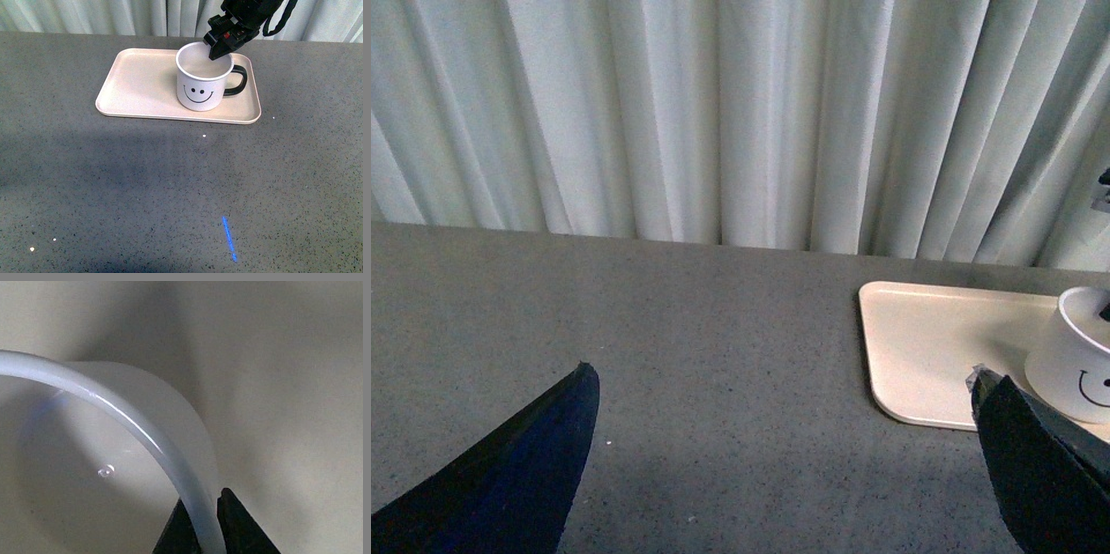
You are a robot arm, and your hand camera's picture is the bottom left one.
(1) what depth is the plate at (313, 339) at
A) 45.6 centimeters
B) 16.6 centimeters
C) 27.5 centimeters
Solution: B) 16.6 centimeters
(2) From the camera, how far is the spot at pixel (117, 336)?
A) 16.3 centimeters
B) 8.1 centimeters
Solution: A) 16.3 centimeters
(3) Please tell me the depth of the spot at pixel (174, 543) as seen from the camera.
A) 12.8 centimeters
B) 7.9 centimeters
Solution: B) 7.9 centimeters
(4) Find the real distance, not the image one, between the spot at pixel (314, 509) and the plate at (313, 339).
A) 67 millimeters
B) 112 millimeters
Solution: A) 67 millimeters
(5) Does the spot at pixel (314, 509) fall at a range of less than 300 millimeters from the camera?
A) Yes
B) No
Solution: A) Yes
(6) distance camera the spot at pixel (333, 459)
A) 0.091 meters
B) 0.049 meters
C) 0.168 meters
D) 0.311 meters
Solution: C) 0.168 meters
